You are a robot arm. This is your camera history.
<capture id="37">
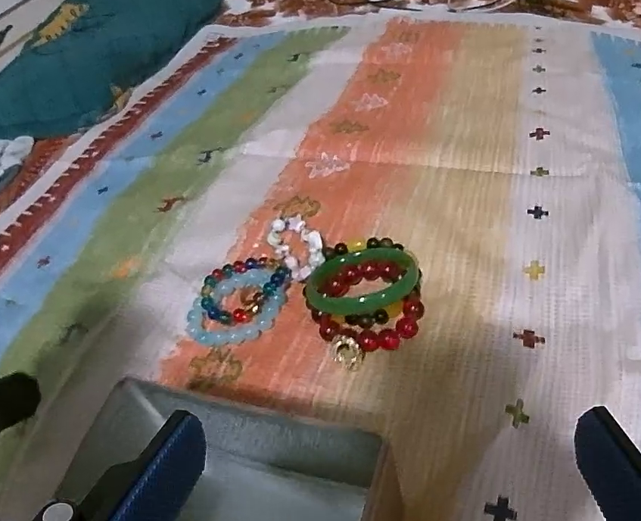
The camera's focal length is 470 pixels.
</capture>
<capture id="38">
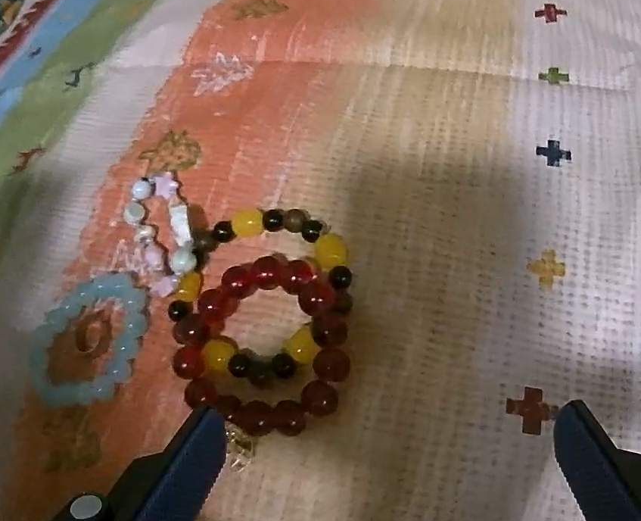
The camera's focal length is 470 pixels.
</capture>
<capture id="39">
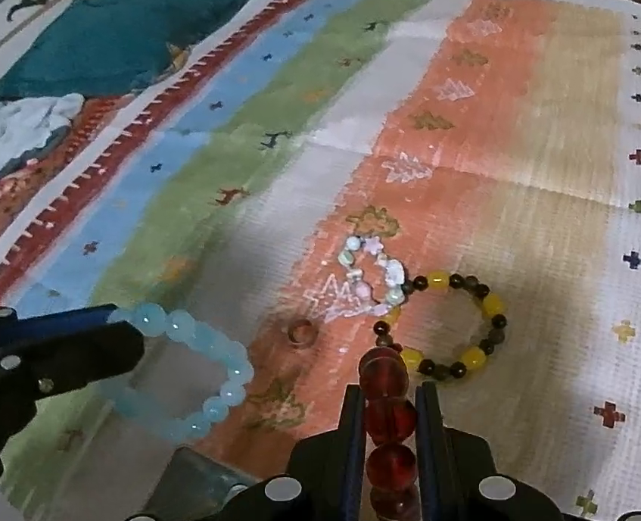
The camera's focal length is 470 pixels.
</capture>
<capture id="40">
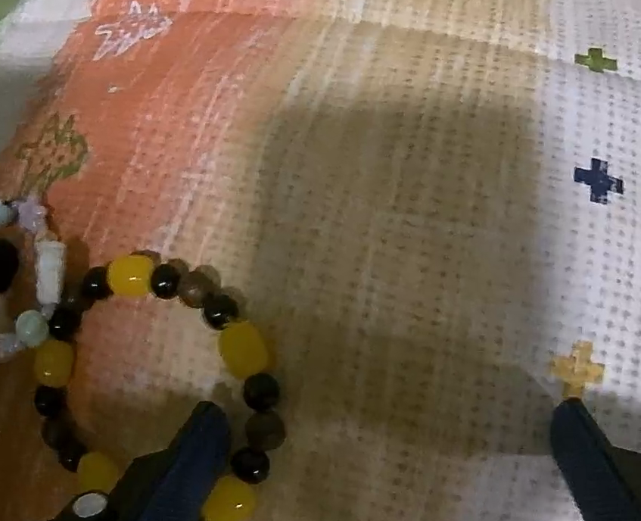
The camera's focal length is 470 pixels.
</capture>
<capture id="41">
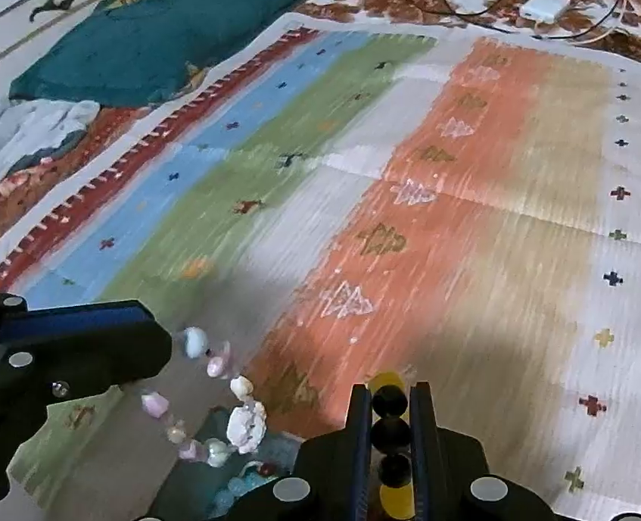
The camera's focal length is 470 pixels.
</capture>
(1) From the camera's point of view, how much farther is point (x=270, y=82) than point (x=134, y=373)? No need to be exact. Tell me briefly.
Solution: Relative to the camera, point (x=270, y=82) is deeper than point (x=134, y=373) by 54 cm.
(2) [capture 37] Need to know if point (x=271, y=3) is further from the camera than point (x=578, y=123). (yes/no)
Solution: yes
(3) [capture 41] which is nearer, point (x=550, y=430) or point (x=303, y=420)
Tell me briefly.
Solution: Between point (x=550, y=430) and point (x=303, y=420), the one closer to the camera is point (x=550, y=430).
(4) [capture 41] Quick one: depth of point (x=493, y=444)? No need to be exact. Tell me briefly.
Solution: Seen from the camera, point (x=493, y=444) lies at a depth of 25 cm.
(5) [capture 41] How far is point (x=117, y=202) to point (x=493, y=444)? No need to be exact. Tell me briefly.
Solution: A string stretched from point (x=117, y=202) to point (x=493, y=444) would measure 46 cm.
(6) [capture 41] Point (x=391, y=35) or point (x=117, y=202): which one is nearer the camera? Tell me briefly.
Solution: Of point (x=117, y=202) and point (x=391, y=35), the one nearer the lens is point (x=117, y=202).
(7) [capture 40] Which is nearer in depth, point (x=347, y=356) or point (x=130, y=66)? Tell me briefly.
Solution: Looking at point (x=347, y=356) and point (x=130, y=66), the camera sits closer to point (x=347, y=356).
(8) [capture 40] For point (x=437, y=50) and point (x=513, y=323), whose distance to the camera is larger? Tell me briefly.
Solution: Of point (x=437, y=50) and point (x=513, y=323), the more distant from the viewpoint is point (x=437, y=50).
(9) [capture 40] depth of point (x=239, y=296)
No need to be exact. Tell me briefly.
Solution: The distance from the camera to point (x=239, y=296) is 12 cm.
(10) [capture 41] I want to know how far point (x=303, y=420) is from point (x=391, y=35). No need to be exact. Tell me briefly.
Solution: Going straight from point (x=303, y=420) to point (x=391, y=35) covers 67 cm.
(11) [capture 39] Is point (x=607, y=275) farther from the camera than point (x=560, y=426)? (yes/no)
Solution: yes
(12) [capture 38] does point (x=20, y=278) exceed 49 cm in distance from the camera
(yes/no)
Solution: no
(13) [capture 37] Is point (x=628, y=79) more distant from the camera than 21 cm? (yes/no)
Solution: yes
